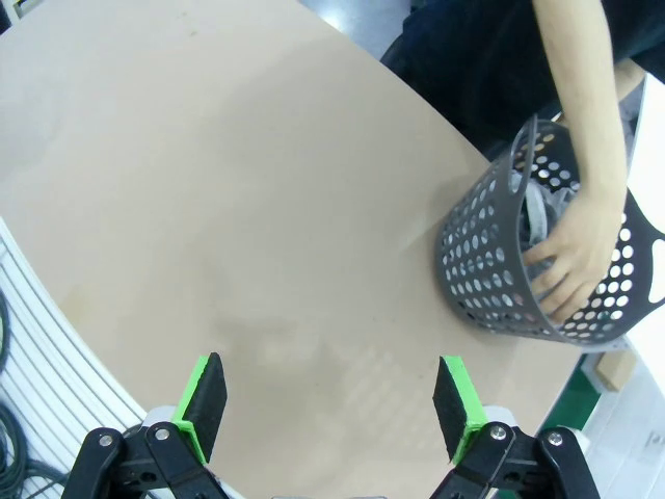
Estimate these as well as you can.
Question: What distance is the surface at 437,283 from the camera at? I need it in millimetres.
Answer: 488 millimetres

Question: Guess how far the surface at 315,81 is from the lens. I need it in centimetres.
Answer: 51.6 centimetres

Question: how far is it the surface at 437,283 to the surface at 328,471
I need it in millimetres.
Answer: 280 millimetres

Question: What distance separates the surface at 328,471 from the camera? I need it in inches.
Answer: 16.1 inches

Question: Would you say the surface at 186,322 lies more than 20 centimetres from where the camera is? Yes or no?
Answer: yes

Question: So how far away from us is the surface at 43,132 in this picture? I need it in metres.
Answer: 0.411 metres

